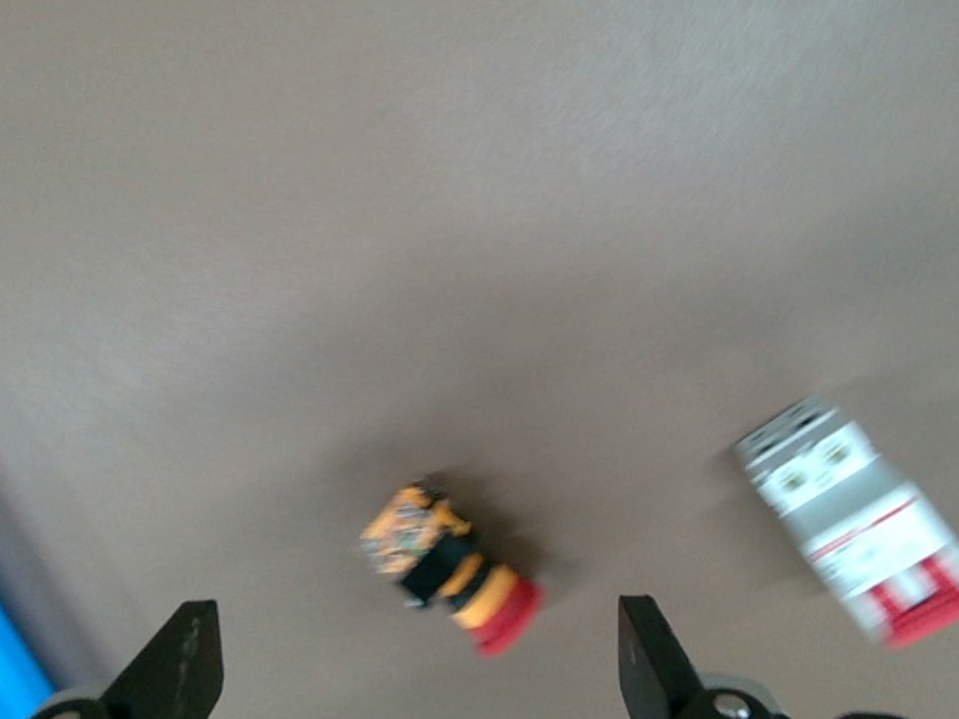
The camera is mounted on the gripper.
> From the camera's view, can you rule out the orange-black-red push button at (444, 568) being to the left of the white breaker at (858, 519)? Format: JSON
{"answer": "no"}
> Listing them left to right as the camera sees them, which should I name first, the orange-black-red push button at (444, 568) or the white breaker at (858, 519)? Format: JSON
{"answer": "the orange-black-red push button"}
